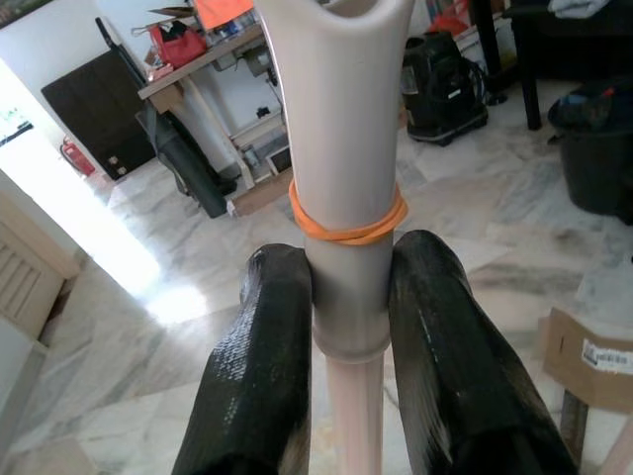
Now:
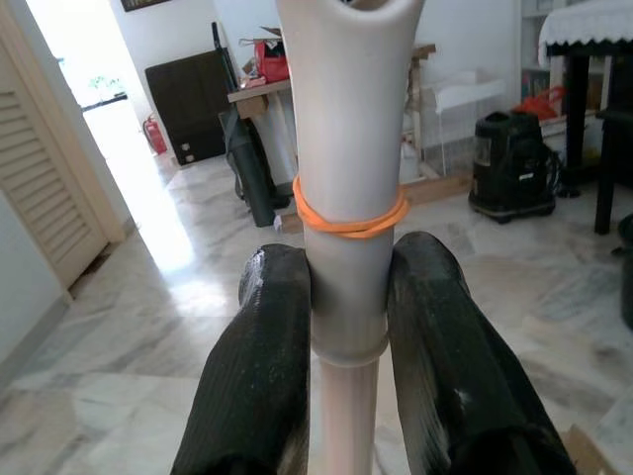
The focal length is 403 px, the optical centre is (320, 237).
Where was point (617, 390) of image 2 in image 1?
[582, 265]
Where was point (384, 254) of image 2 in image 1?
on the gripper
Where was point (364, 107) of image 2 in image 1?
moved
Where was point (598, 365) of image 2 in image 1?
[562, 249]
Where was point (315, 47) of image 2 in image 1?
moved
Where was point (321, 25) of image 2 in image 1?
moved
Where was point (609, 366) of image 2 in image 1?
[571, 247]
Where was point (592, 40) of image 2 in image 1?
out of view
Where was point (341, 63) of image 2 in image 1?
moved
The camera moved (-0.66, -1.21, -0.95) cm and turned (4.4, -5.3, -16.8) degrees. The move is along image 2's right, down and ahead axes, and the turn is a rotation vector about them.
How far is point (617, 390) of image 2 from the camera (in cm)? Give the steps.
In image 1: (582, 265)
Lens distortion: small
With the camera's turn undone = (582, 265) rotated by (-4.4, 5.3, 16.8) degrees = (617, 386)
Parallax in y = 386 - 390 = -4 px, too small to triangulate
Depth by eye: about 92.6 cm
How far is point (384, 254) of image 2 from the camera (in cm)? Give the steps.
In image 1: it moves with the camera, so can't triangulate
Depth by eye: about 8.7 cm
